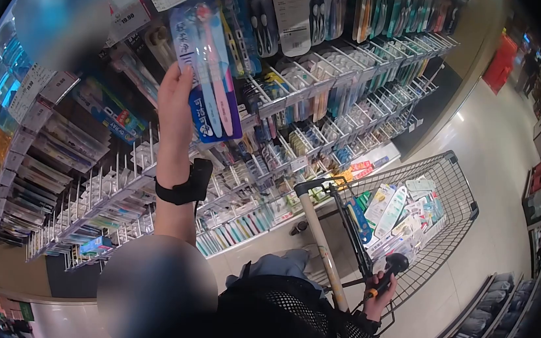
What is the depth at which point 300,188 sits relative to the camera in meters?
0.527

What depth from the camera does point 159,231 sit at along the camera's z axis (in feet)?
0.982

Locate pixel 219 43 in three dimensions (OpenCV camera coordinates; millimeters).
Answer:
(-60, -152, 202)

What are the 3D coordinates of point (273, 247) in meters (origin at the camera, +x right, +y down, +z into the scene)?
(0.027, 0.552, 1.336)

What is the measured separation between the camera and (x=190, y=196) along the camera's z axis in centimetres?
29.7

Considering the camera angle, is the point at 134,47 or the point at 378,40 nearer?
the point at 134,47

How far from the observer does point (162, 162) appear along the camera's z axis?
0.824 feet

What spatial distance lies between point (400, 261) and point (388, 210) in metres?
0.326

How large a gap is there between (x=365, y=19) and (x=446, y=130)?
2186mm

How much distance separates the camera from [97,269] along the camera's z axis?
77.8 centimetres

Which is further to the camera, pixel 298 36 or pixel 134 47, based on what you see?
pixel 298 36

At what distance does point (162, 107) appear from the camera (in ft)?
0.703

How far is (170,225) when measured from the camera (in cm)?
29.4

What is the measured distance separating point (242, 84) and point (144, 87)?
26.0 cm

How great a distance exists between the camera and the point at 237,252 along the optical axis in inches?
53.97

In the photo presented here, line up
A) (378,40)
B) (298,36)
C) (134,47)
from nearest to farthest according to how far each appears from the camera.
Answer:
(134,47)
(298,36)
(378,40)

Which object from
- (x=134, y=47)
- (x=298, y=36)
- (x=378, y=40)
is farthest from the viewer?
(x=378, y=40)

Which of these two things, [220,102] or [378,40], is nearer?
[220,102]

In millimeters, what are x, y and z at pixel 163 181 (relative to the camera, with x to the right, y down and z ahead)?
(-154, 18, 262)

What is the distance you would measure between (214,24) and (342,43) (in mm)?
484

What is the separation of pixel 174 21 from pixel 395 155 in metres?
1.662

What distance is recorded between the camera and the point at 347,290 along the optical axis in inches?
47.93

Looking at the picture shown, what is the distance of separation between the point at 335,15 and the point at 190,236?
59.3 centimetres
